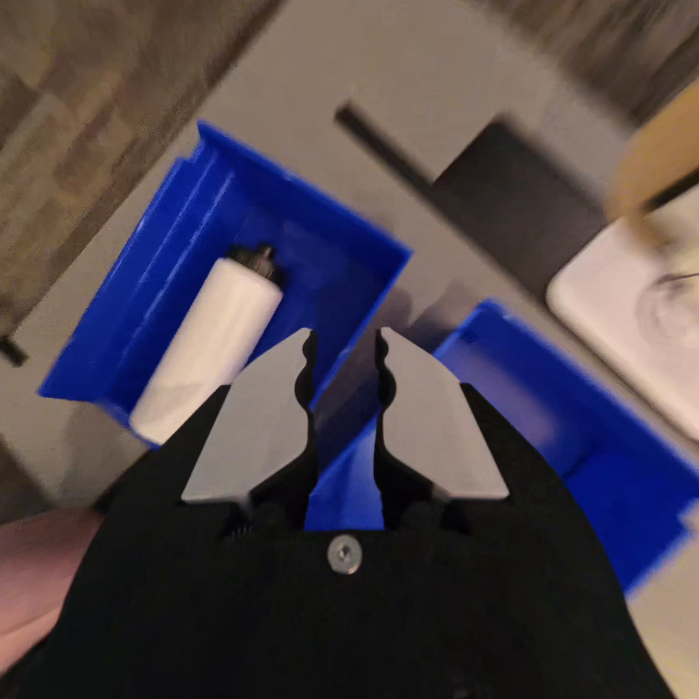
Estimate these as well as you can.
Looking through the camera, the surface at (297, 178) is about 23 cm away.
The distance from the camera to the surface at (150, 638) is 4 cm.
The camera is separated from the surface at (351, 398) by 33 cm.
The additional distance from the camera to the surface at (123, 192), beyond the surface at (491, 350), is 86 cm.
distance from the surface at (388, 297) to the surface at (295, 382) is roughly 25 cm
The distance between the camera and the surface at (388, 297) comes out to 33 cm.
